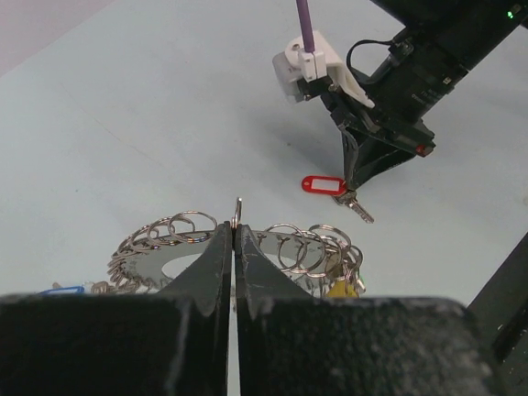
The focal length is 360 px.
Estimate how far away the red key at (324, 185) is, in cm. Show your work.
True size ~ 4.6 cm
Edge pixels: (301, 183), (344, 187)
Size in the image = sqrt((344 - 301)**2 + (187 - 183)**2) = 43 px
Distance from the camera = focal length * true size / size in the image = 360 * 4.6 / 43 = 38.5 cm
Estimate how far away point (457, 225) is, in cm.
35.6
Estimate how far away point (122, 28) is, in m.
0.572
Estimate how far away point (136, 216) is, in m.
0.411
